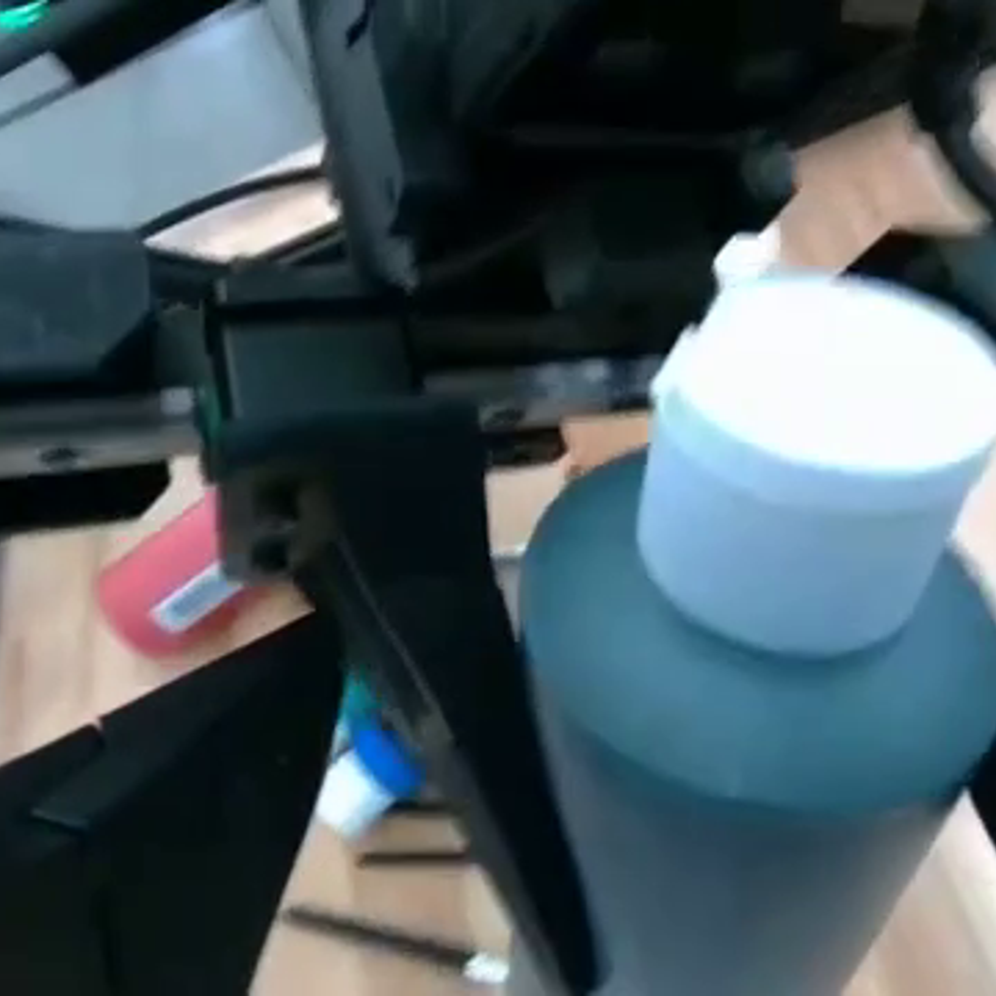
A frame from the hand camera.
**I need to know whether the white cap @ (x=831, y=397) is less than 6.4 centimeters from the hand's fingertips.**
Yes.

